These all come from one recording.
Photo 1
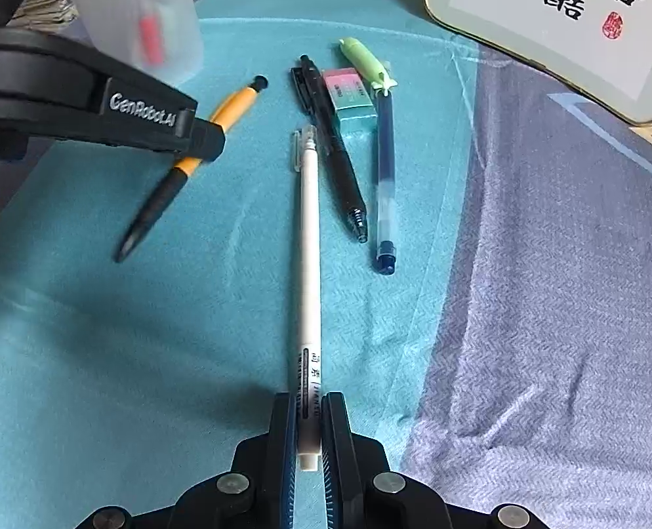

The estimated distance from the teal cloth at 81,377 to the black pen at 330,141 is 15.4 centimeters.
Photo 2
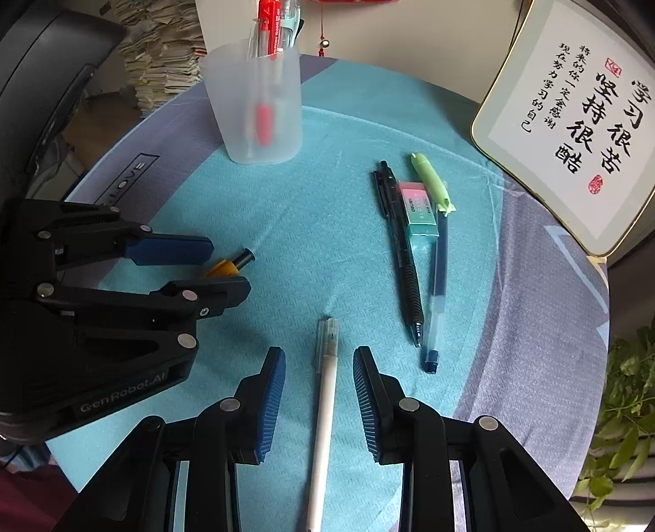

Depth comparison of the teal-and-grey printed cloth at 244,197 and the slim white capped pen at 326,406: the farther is the teal-and-grey printed cloth.
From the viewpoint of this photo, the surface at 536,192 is 19.5 centimeters away.
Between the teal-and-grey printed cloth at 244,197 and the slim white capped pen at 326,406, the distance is 15.3 centimeters.
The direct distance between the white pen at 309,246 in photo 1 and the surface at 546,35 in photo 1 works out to 22.9 centimeters.
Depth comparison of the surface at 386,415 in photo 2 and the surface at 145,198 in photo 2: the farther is the surface at 145,198 in photo 2.
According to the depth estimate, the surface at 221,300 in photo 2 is 12.5 centimeters from the camera.
